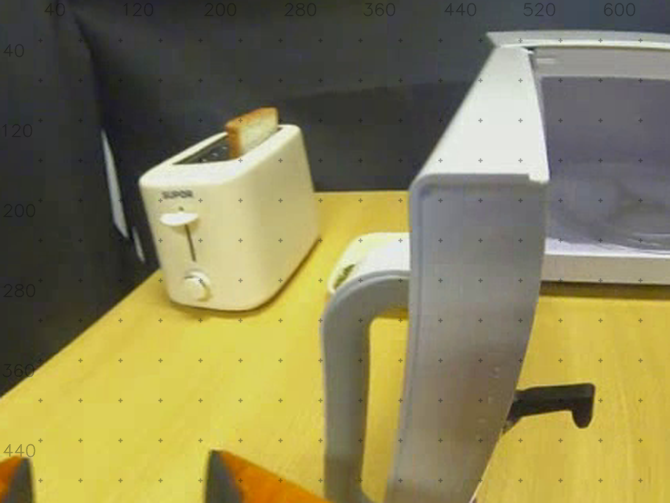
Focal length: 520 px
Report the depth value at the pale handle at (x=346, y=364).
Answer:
0.175 metres
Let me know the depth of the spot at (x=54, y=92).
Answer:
0.758 metres
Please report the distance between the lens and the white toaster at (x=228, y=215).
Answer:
0.474 metres
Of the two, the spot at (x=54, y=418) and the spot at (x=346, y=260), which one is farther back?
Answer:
The spot at (x=346, y=260)
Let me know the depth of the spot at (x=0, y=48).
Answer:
0.645 metres
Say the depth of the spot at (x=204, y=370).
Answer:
0.434 metres
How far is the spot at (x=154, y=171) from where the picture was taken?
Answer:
0.486 metres
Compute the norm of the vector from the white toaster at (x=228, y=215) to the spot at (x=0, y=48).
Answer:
0.563 metres
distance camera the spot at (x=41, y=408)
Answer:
0.381 metres
